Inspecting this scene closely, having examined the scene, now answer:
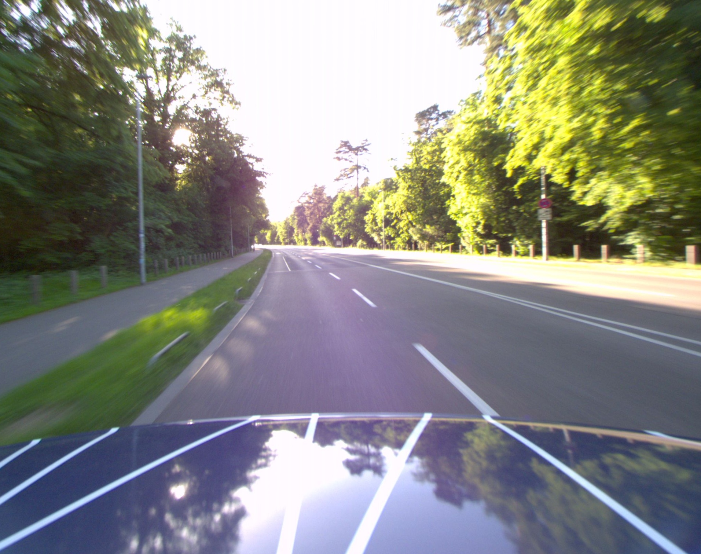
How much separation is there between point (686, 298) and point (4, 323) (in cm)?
1558

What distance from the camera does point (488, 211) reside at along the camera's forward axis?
26051mm

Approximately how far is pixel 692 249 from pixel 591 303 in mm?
11491

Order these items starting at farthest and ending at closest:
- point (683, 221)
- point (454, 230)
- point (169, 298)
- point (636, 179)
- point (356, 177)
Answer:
point (356, 177)
point (454, 230)
point (683, 221)
point (636, 179)
point (169, 298)

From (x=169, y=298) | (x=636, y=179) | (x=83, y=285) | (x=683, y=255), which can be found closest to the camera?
(x=169, y=298)

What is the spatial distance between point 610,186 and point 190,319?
16167 mm

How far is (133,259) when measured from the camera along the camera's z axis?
16277mm

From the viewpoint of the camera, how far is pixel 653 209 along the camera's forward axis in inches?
651

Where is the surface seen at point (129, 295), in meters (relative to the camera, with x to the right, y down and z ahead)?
(-7.71, 0.64, 10.89)

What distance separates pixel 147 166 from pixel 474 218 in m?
22.9

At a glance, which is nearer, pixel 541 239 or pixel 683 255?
pixel 683 255

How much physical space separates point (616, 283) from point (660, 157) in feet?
15.9

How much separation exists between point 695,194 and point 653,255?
16.8ft

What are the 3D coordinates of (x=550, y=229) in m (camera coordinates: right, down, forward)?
(12.38, -3.09, 22.38)

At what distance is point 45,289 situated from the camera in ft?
31.9

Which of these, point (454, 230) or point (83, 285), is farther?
point (454, 230)

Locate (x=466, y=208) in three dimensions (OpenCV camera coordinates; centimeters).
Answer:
(861, -534, 2618)

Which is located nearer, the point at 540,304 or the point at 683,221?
the point at 540,304

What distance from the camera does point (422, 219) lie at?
130ft

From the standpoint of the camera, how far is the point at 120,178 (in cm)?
1479

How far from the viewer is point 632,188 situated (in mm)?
13712

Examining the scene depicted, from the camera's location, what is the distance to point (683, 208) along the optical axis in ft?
49.1

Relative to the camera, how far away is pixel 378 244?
2437 inches
